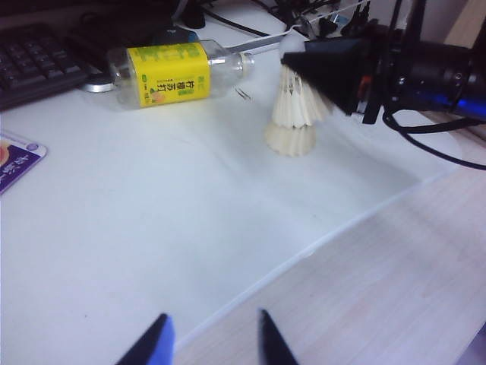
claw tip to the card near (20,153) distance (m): 0.328
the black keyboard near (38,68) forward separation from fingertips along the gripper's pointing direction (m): 0.332
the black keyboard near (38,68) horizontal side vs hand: left
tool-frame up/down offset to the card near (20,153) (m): down: 0.058
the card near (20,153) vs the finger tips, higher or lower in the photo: higher
